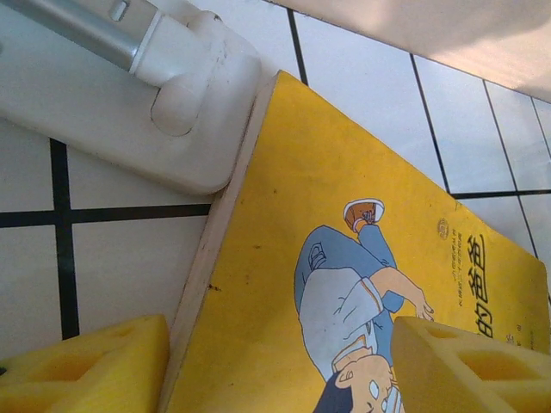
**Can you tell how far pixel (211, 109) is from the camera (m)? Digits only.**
0.117

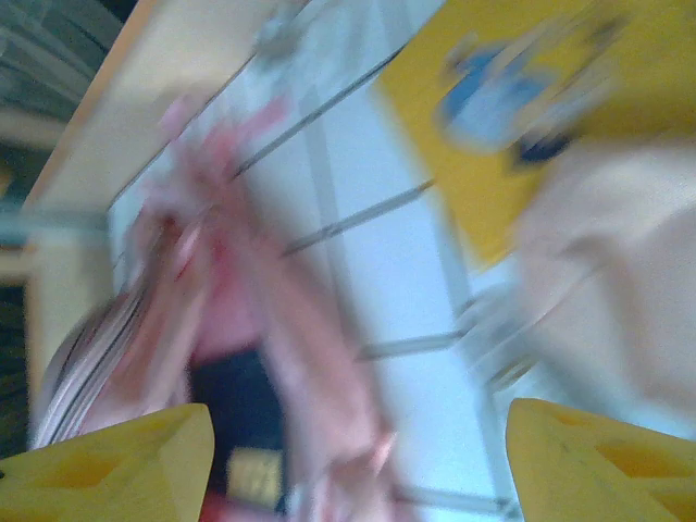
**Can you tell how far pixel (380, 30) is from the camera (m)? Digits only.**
0.310

